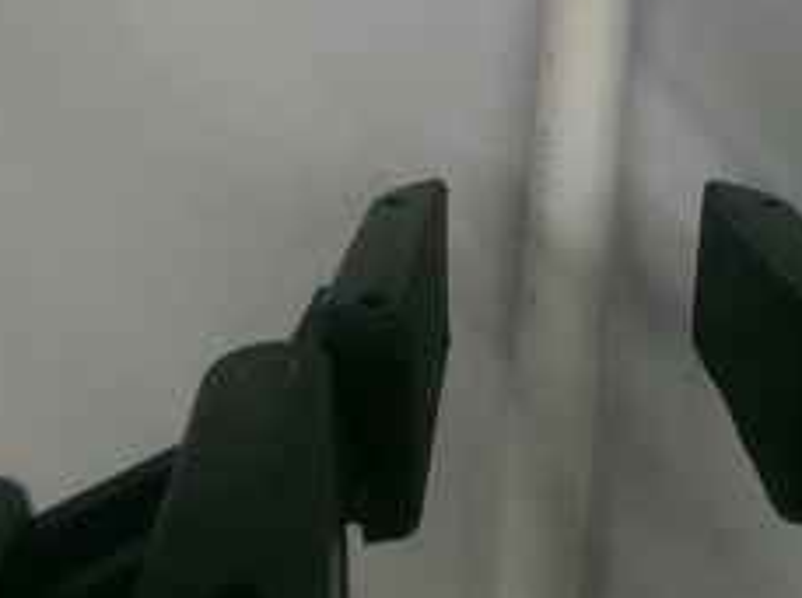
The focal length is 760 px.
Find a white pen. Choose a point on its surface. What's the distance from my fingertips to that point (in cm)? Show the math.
Where the fingertips would meet: pixel (554, 235), depth: about 11.2 cm
White pen: pixel (579, 71), depth: about 10.9 cm
Forward = object depth - fingertip depth = 10.9 - 11.2 = -0.3 cm
Right of the fingertips: about 0.3 cm
Down from the fingertips: about -2.4 cm
Total distance = sqrt(forward^2 + right^2 + down^2) = sqrt((-0.3)^2 + 0.3^2 + (-2.4)^2) = 2.4 cm
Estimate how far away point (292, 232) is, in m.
0.122
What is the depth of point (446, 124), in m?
0.120
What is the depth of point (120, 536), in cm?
5.9
